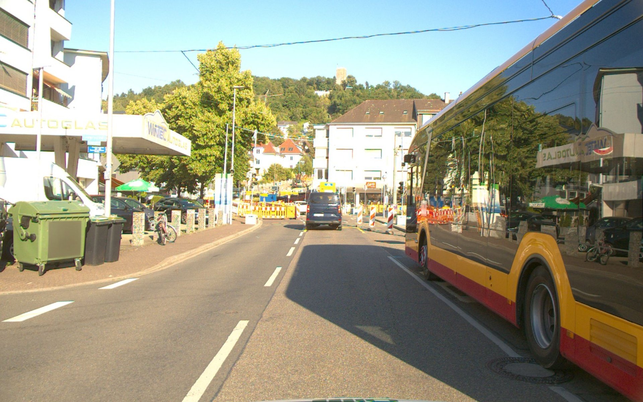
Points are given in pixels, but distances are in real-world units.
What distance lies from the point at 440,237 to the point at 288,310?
3419 mm

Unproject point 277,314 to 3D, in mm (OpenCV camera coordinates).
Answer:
(-685, 1533, 7444)

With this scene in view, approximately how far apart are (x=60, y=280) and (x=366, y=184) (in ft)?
221

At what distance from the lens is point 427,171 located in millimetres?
11211

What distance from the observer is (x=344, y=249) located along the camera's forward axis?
17.6 metres

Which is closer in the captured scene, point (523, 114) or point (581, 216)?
point (581, 216)

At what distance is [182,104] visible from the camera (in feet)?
145

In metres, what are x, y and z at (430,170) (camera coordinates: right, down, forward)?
(2.34, -0.59, 12.19)

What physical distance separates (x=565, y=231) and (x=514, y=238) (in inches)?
45.3

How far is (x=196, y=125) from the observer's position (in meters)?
42.4

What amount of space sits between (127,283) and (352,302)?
4.79 meters

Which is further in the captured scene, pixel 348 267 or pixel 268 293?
pixel 348 267

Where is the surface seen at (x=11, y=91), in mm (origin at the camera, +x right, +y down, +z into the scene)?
(-17260, -5533, 29560)

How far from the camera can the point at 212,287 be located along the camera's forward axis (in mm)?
9646

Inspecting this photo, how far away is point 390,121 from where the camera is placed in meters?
78.8

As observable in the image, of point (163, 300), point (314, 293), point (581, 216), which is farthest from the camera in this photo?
point (314, 293)

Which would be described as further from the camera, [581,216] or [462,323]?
[462,323]

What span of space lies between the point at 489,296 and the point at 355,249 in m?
11.1

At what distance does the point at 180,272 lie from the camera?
12.2 meters

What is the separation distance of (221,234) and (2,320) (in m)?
16.9

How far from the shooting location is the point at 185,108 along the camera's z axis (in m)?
43.6

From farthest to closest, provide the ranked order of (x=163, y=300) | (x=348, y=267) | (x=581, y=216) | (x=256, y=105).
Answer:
(x=256, y=105), (x=348, y=267), (x=163, y=300), (x=581, y=216)

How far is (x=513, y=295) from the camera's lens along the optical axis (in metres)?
6.01
